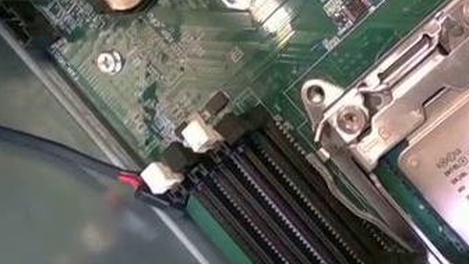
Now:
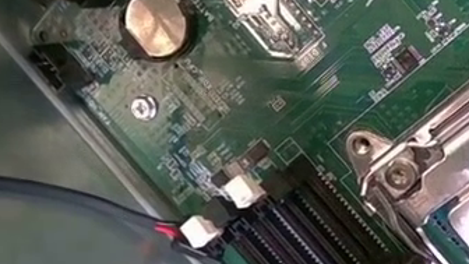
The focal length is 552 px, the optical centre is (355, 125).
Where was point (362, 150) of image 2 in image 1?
[316, 98]
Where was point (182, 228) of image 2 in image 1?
[142, 175]
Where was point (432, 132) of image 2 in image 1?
[380, 76]
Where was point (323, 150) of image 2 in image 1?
[280, 100]
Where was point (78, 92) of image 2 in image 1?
[48, 49]
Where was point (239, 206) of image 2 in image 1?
[195, 150]
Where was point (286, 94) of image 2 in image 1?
[244, 44]
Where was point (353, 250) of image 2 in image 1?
[311, 198]
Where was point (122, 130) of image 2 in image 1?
[89, 85]
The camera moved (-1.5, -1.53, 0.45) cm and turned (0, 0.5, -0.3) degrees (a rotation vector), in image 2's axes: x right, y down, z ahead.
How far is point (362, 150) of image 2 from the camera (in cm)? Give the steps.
Match in image 1: (316, 98)
Lens distortion: small
Corrected for the turn = (316, 98) rotated by (0, -0.5, 0.3) degrees = (311, 98)
Parallax in y = 98 - 150 = -52 px
Pixels from centre = 98 - 125 = -27 px
Depth = (focal length * move down - pixels from centre * move ahead) / parallax = (552 * (-1.53) - (-27) * 0.45) / (-52) = (-844.56 - (-12.15)) / (-52) = -832.41 / (-52) = 16.0 cm
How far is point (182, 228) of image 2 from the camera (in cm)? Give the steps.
Match in image 1: (142, 175)
Lens distortion: small
Corrected for the turn = (142, 175) rotated by (0, -0.5, 0.3) degrees = (136, 174)
Parallax in y = 174 - 228 = -54 px
Pixels from centre = 174 - 125 = 49 px
Depth = (focal length * move down - pixels from centre * move ahead) / parallax = (552 * (-1.53) - 49 * 0.45) / (-54) = (-844.56 - 22.05) / (-54) = -866.61 / (-54) = 16.0 cm
